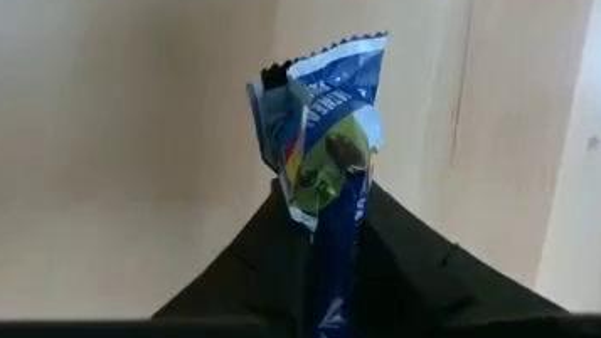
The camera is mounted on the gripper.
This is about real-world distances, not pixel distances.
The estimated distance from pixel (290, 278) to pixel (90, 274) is 7.6 cm.
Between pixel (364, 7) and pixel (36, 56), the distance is 7.5 cm.
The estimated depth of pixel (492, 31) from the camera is 14.1 cm.
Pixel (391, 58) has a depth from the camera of 13.5 cm.
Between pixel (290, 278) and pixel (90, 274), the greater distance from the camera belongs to pixel (90, 274).
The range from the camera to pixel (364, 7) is 13.0 cm.
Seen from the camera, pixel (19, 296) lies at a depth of 12.3 cm.
